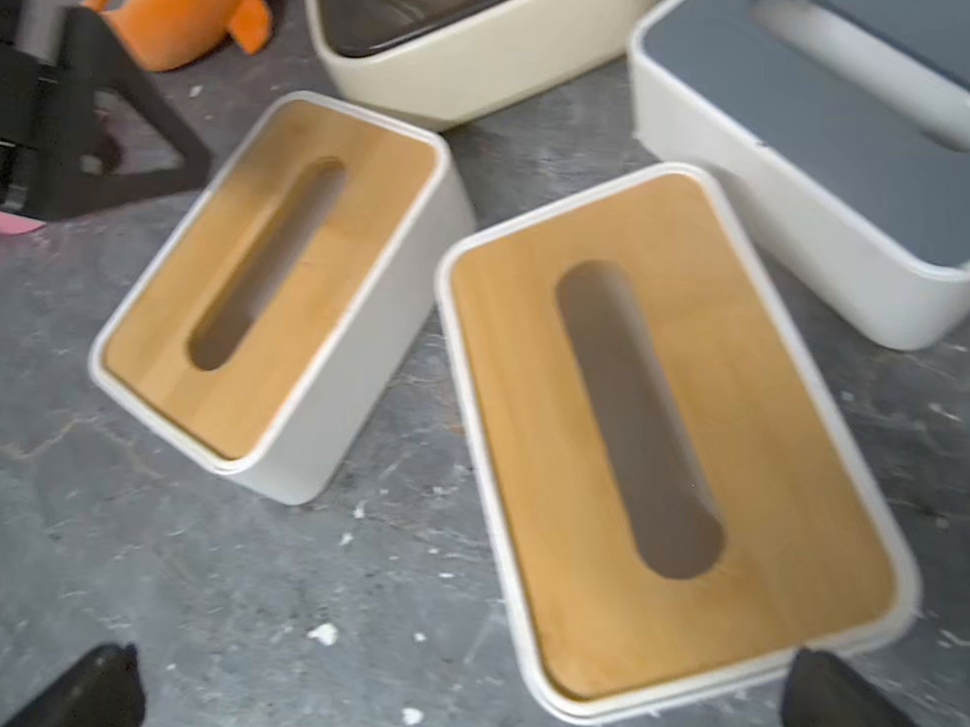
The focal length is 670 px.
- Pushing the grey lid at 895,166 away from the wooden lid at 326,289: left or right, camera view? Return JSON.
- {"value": "right"}
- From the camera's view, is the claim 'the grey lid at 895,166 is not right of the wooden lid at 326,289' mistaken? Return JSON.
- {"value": "yes"}
